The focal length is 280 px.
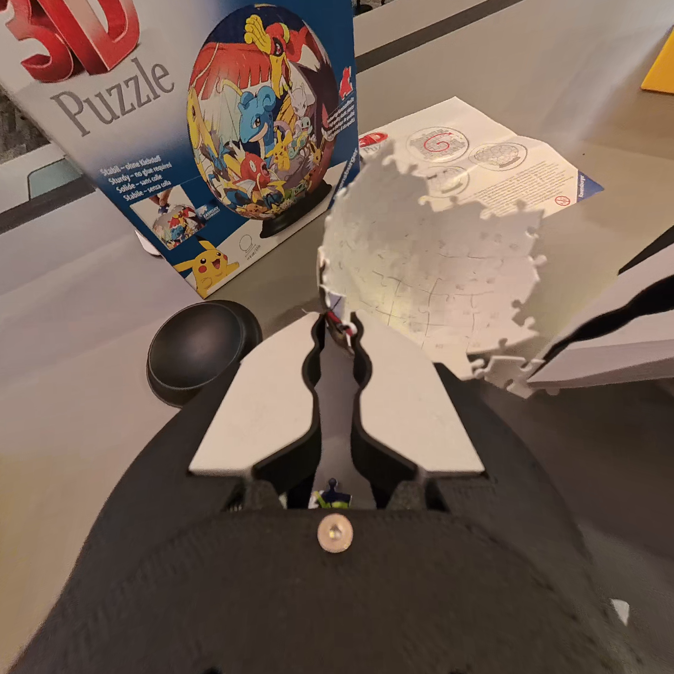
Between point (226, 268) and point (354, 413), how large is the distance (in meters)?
0.205

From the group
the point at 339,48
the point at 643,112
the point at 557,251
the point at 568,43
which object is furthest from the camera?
the point at 568,43

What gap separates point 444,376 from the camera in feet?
0.290

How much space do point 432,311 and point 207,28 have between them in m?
0.193

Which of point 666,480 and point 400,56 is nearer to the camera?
point 666,480

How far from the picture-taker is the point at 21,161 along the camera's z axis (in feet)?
1.333

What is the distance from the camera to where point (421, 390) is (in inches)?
3.26

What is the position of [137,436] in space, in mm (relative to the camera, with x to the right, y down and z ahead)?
(-138, 69, 195)

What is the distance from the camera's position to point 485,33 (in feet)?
1.350

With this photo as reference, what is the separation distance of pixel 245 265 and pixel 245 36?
5.64 inches

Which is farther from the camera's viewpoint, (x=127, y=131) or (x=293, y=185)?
(x=293, y=185)

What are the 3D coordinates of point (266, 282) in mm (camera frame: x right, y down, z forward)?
(-61, -47, 246)

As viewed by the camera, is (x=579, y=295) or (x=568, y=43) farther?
(x=568, y=43)

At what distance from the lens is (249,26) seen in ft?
0.501

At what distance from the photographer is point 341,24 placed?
0.595ft

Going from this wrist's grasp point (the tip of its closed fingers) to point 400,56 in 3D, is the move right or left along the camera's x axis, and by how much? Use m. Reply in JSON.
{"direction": "right", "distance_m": 0.092}

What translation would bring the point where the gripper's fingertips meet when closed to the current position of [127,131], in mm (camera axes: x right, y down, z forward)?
(-108, -95, 3)

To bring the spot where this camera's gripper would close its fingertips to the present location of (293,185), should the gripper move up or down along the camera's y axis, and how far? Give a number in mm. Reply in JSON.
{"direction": "up", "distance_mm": 115}

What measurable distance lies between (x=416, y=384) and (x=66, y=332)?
0.307m

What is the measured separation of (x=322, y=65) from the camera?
190 mm

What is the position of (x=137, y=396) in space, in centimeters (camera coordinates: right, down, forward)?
(-14.8, 4.4, 21.0)

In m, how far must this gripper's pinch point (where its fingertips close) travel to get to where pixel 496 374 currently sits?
0.088

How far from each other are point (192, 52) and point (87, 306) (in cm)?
22.5

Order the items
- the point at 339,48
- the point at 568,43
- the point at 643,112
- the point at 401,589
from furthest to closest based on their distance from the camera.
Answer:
the point at 568,43 > the point at 643,112 > the point at 339,48 > the point at 401,589

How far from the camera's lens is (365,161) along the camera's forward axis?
0.149m

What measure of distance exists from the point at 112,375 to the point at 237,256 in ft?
0.445

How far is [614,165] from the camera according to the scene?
0.844 ft
